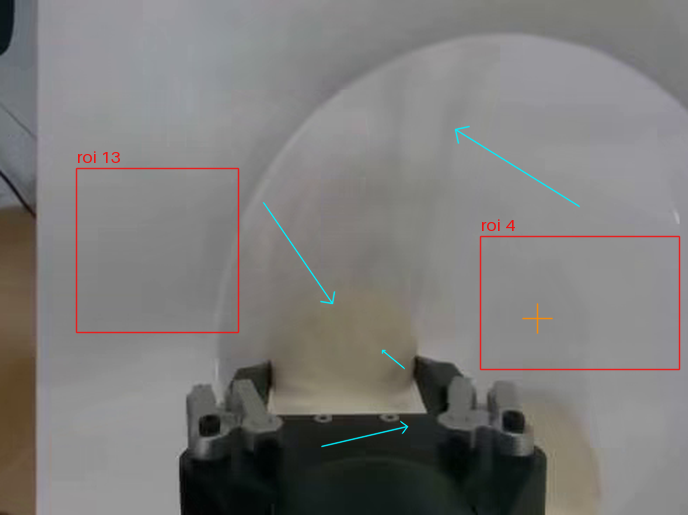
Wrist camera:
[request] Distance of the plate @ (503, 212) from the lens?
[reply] Its depth is about 264 millimeters.
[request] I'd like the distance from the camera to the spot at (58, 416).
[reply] 227 millimeters.
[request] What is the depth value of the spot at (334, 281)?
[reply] About 244 millimeters.
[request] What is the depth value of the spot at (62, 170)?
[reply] Around 225 millimeters.
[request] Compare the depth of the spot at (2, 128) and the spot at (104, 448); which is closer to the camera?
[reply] I'd say the spot at (104, 448).
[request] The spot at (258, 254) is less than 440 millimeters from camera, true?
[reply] Yes.
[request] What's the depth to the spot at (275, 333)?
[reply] Maybe 225 millimeters.
